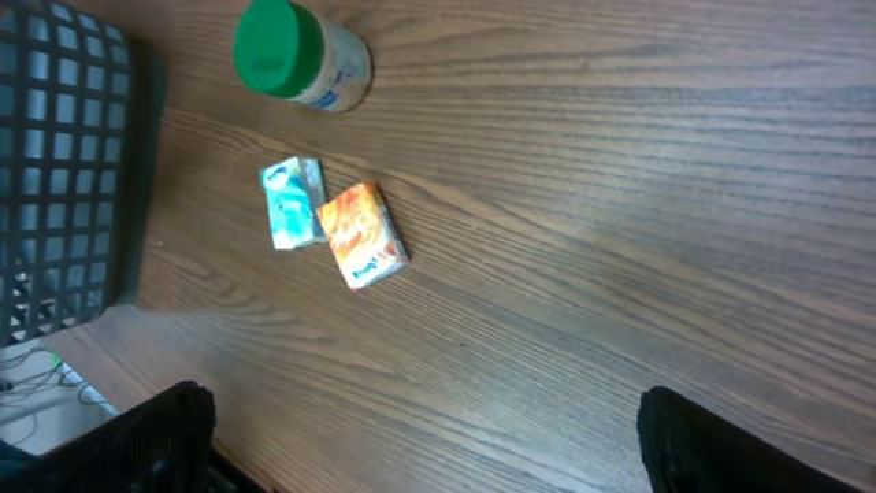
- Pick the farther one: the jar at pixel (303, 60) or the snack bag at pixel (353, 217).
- The snack bag, I'd say.
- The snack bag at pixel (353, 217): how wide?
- Close to 5.4 centimetres.
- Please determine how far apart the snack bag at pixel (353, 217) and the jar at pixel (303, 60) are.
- Somewhere around 11.8 centimetres.
